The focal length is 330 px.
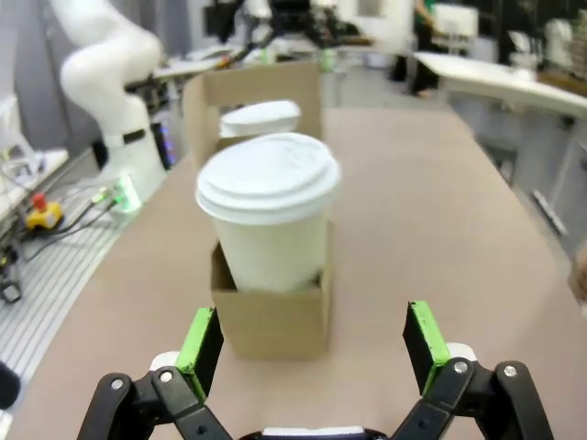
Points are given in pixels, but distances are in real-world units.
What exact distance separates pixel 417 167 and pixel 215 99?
418 millimetres

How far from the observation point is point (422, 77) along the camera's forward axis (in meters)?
3.52

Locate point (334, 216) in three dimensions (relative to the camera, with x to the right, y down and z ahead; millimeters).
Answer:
(54, -15, 441)

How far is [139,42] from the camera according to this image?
0.58 metres

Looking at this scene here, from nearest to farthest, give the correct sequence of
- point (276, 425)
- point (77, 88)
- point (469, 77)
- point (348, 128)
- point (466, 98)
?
point (276, 425) → point (77, 88) → point (348, 128) → point (469, 77) → point (466, 98)

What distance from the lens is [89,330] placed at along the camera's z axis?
30.9cm

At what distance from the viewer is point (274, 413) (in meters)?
0.24

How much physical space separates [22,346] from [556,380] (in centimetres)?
77.9

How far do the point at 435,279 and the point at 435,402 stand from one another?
28.4 cm

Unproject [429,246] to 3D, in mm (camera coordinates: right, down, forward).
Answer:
(164, 22, 382)

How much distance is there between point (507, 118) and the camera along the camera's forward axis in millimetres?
3322

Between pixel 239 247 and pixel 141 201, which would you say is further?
pixel 141 201

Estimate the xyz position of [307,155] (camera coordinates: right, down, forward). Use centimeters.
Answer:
(0.8, -4.3, 19.6)

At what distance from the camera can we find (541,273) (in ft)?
1.06

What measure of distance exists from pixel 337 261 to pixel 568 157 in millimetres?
2293

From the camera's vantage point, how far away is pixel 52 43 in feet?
8.02

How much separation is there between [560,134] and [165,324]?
445.3 cm

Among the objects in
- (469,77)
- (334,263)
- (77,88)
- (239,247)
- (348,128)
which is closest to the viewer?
(239,247)

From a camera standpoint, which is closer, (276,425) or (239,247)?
(239,247)

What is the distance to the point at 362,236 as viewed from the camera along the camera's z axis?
0.41 metres

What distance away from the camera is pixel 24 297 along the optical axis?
53.4 cm

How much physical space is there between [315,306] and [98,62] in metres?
0.62

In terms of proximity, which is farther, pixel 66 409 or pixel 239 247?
pixel 66 409
